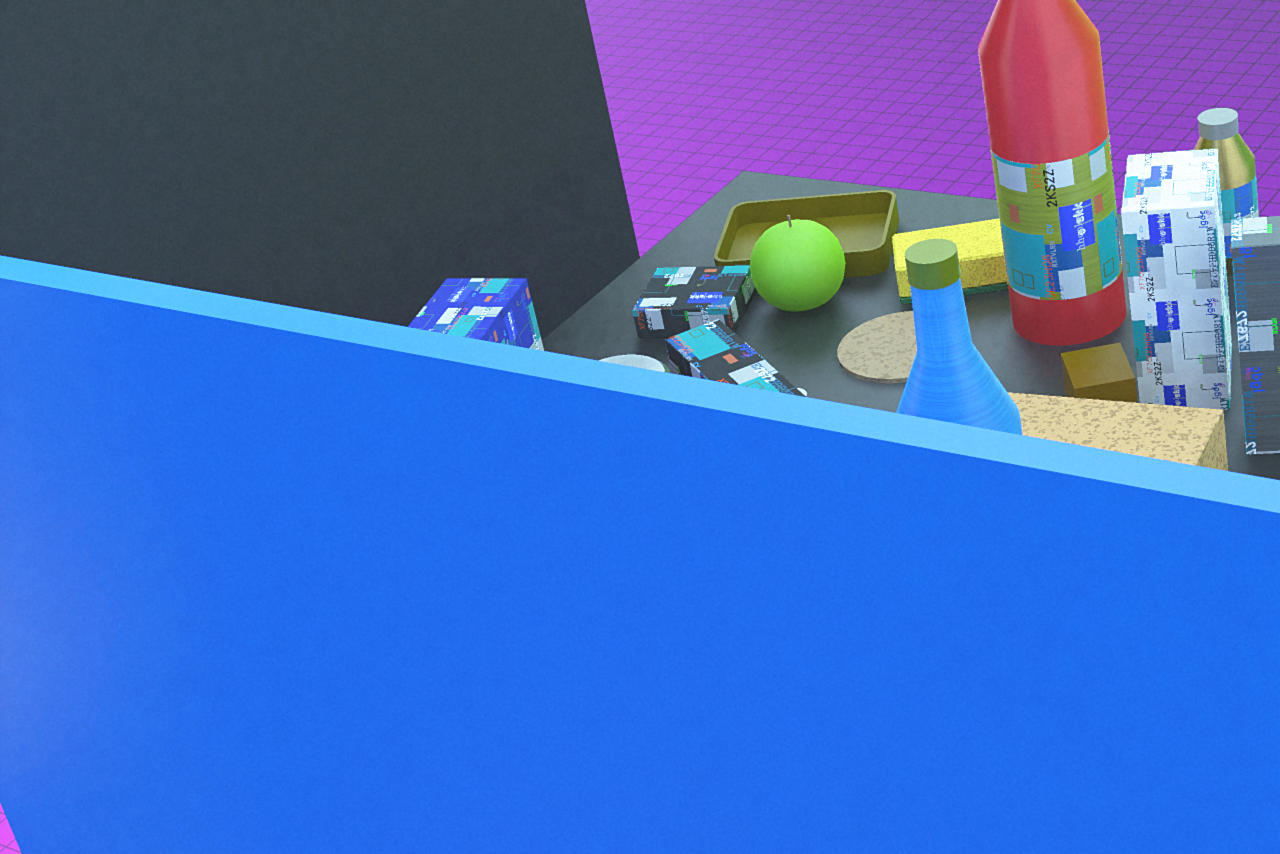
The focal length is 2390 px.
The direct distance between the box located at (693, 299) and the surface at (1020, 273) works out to 0.3 metres.
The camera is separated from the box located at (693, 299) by 2.0 metres.
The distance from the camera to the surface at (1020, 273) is 1.8 metres.
